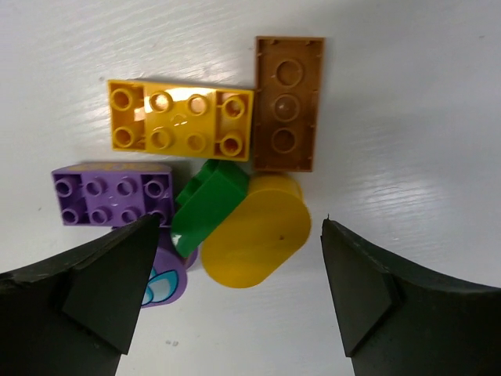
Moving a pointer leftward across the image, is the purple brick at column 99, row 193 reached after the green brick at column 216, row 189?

yes

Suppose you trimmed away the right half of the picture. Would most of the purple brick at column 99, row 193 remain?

yes

